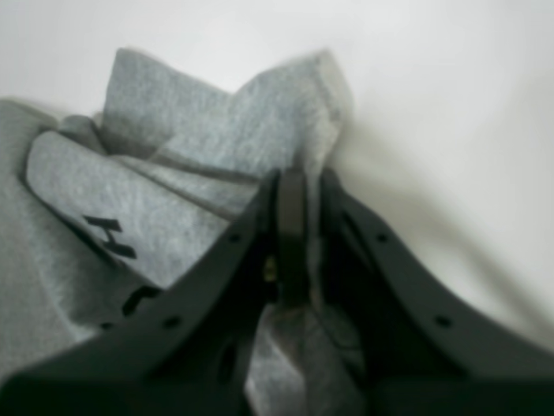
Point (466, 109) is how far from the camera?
Depth: 4.8 inches.
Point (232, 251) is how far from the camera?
Depth: 3.2 inches.
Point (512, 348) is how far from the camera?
Depth: 1.9 inches.
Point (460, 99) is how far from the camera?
Depth: 4.8 inches.
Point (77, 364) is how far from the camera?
Depth: 2.0 inches.
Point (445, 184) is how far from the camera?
Depth: 4.9 inches.
